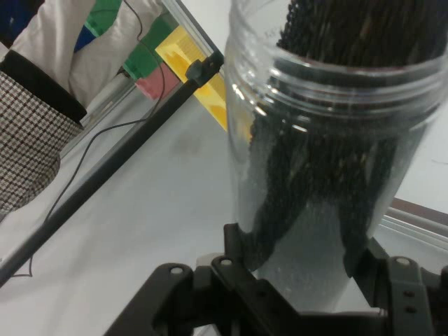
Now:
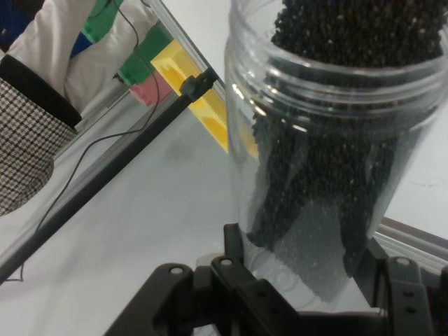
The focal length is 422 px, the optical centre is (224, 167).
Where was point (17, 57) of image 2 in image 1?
[20, 53]
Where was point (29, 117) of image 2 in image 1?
[34, 113]
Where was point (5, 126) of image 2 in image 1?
[11, 122]
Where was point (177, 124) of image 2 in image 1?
[183, 116]
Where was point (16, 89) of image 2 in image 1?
[20, 85]
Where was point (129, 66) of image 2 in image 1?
[134, 57]
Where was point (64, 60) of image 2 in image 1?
[68, 55]
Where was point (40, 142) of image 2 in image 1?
[46, 138]
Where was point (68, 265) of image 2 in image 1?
[78, 261]
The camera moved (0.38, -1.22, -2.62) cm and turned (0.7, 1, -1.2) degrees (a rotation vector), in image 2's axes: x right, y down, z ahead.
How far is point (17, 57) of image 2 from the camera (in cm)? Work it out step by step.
In image 1: (20, 53)
Lens distortion: small
Corrected for the turn = (20, 53) rotated by (-0.7, -1, 1.2) degrees = (14, 53)
Parallax in y = 53 - 57 = -4 px, too small to triangulate
Depth by eye ~ 175.5 cm
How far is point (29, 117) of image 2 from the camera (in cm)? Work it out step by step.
In image 1: (34, 113)
Lens distortion: small
Corrected for the turn = (34, 113) rotated by (-0.7, -1, 1.2) degrees = (27, 114)
Parallax in y = 114 - 117 = -3 px, too small to triangulate
Depth by eye ~ 173.6 cm
